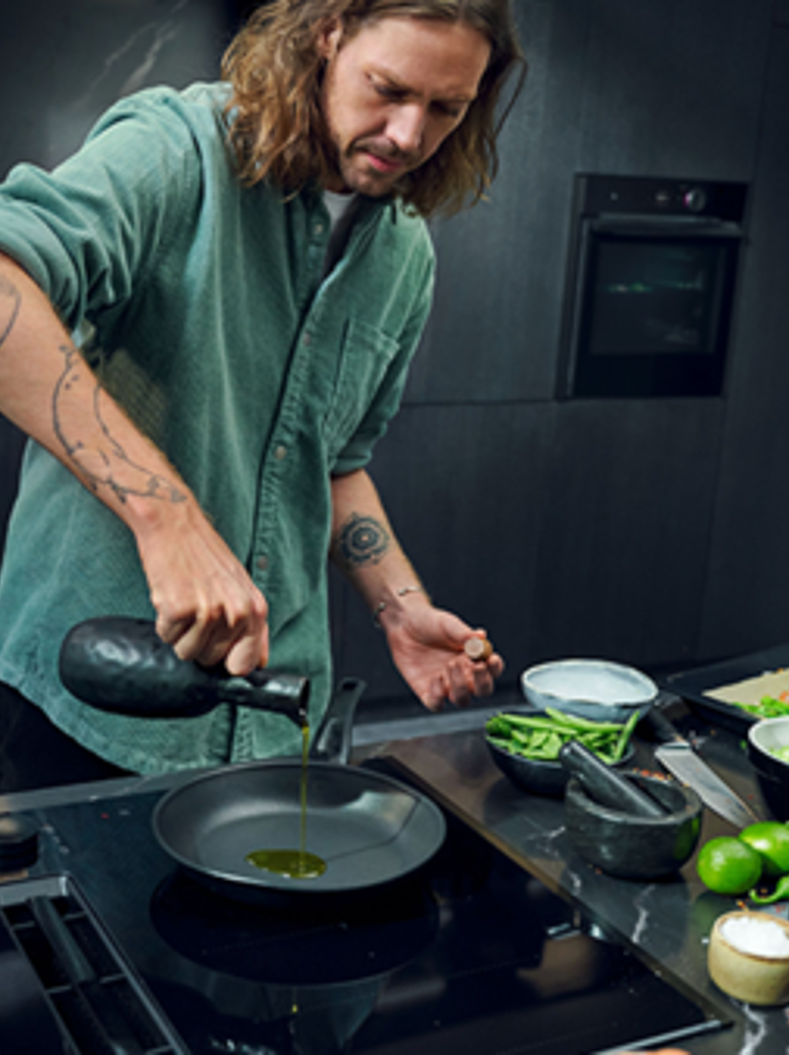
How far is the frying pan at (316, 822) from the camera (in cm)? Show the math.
Opposite edges: (156, 840), (447, 820)
Actual size ≈ 28.3 cm
Apparent size = √((447 - 156)² + (840 - 820)²) = 292 px
Focal length ≈ 1350 px
Distance = focal length · actual size / apparent size = 1350 · 28.3 / 292 = 130.8 cm
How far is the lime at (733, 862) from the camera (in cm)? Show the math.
Opposite edges: (695, 867), (763, 867)
Actual size ≈ 6.2 cm
Apparent size = 763 - 695 = 68 px
Distance = focal length · actual size / apparent size = 1350 · 6.2 / 68 = 123.1 cm
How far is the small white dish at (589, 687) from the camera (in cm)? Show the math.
Opposite edges: (520, 679), (657, 699)
Actual size ≈ 17.0 cm
Apparent size = √((657 - 520)² + (699 - 679)²) = 138 px
Distance = focal length · actual size / apparent size = 1350 · 17.0 / 138 = 166.3 cm
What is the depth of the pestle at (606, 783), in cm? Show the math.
Opposite edges: (562, 744), (661, 817)
Actual size ≈ 11.8 cm
Apparent size = √((661 - 562)² + (817 - 744)²) = 123 px
Distance = focal length · actual size / apparent size = 1350 · 11.8 / 123 = 129.5 cm
